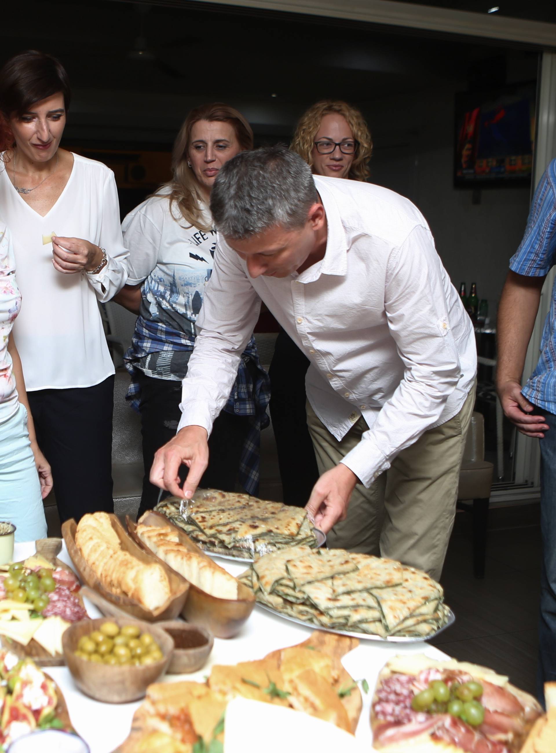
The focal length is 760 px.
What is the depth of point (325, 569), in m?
1.23
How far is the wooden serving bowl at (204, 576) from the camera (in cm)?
107.3
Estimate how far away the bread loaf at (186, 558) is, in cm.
115.7
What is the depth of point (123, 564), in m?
1.14
